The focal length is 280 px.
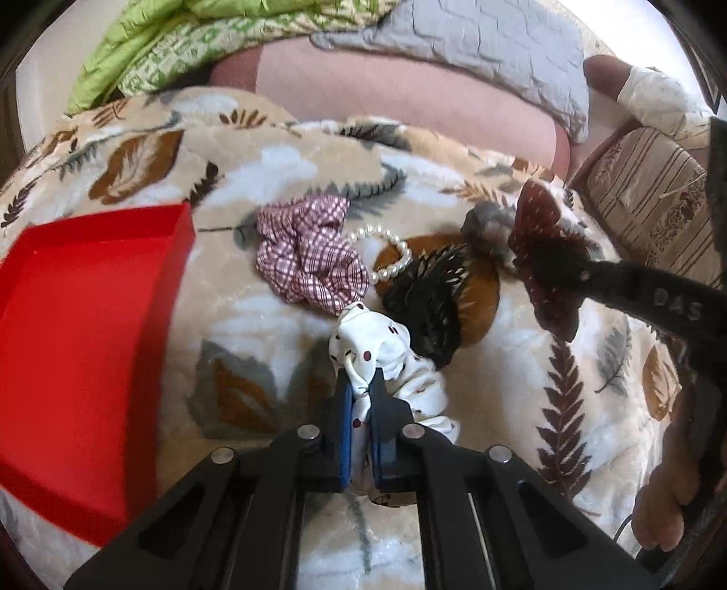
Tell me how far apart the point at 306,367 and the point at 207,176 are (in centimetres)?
24.8

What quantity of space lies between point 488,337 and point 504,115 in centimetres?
48.1

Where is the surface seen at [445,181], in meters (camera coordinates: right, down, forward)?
(0.115, -0.167, 0.341)

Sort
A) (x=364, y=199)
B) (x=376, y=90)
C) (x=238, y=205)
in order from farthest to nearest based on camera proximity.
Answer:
1. (x=376, y=90)
2. (x=364, y=199)
3. (x=238, y=205)

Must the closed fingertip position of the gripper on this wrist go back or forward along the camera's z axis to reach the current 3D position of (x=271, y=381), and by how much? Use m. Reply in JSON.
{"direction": "forward", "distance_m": 0.023}

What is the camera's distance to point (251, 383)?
150mm

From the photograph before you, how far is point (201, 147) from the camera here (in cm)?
24.7

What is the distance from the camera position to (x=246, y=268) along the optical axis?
198mm

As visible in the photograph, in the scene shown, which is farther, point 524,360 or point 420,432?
point 524,360

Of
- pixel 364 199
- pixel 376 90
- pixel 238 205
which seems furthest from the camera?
pixel 376 90

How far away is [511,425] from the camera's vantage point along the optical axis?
0.554 feet

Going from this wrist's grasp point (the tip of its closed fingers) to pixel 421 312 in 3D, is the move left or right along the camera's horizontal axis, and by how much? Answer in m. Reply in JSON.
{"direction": "right", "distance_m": 0.035}

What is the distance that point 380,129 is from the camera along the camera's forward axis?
0.365 meters

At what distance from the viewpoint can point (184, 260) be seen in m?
0.182

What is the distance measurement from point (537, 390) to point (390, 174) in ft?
0.955

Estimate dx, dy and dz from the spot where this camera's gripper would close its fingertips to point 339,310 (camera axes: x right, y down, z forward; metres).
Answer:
(-0.013, -0.031, 0.035)

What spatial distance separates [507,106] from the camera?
0.398 metres

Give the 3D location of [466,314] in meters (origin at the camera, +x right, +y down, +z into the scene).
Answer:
(0.090, 0.008, 0.226)

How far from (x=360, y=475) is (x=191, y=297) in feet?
0.529

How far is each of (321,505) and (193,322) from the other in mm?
138

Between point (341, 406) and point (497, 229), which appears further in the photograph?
point (497, 229)

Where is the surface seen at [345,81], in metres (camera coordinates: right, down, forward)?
(-0.025, -0.358, 0.341)

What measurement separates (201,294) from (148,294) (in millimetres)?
44

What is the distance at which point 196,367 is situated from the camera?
0.147 m

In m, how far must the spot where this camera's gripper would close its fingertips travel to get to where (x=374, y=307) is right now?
0.076

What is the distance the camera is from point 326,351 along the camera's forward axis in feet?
0.566
